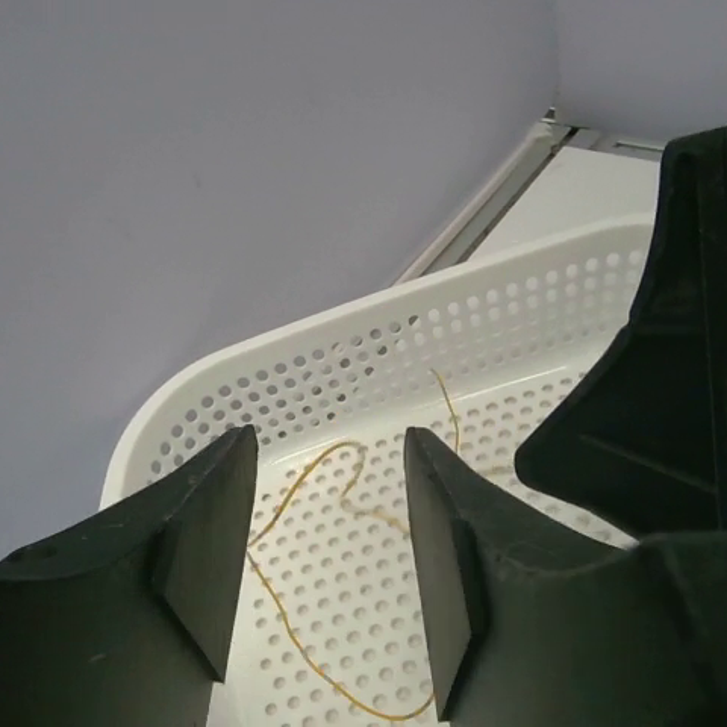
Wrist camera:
Does reaching the white basket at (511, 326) mean moving the hand left or right? Answer: right
What's the range from the camera to the white basket? Answer: around 13.9 inches
